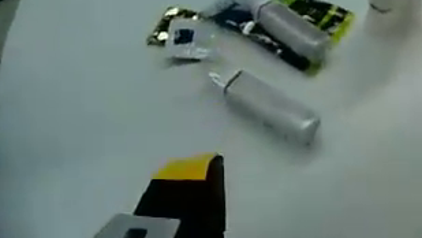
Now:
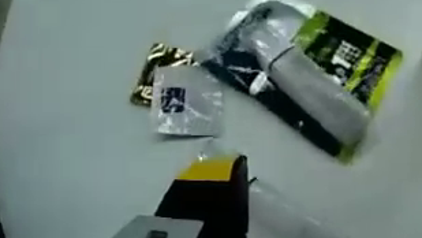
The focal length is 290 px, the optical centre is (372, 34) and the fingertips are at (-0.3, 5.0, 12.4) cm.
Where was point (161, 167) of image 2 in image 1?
[170, 84]
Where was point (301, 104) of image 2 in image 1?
[279, 38]
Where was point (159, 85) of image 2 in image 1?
[173, 29]
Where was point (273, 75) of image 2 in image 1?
[260, 20]
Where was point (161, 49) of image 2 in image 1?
[175, 10]
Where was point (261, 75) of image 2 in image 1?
[251, 23]
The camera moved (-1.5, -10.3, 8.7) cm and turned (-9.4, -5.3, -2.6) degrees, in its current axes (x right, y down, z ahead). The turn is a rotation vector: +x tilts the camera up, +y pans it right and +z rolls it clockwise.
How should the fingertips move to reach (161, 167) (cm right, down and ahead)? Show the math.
Match in image 1: (170, 84)
Lens distortion: too large to triangulate
Depth by eye ≈ 16.0 cm
Right of the camera ≈ -16.1 cm
Down from the camera ≈ 10.1 cm
Offset = (right, down, depth) - fingertips = (-16.1, 10.1, 16.0) - (-0.3, 5.0, 12.4) = (-15.8, 5.1, 3.6) cm
Between the fingers? no
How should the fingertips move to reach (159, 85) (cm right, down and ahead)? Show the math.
Match in image 1: (173, 29)
Lens distortion: too large to triangulate
Depth by eye ≈ 19.2 cm
Right of the camera ≈ -17.9 cm
Down from the camera ≈ 4.3 cm
Offset = (right, down, depth) - fingertips = (-17.9, 4.3, 19.2) - (-0.3, 5.0, 12.4) = (-17.6, -0.7, 6.8) cm
Between the fingers? no
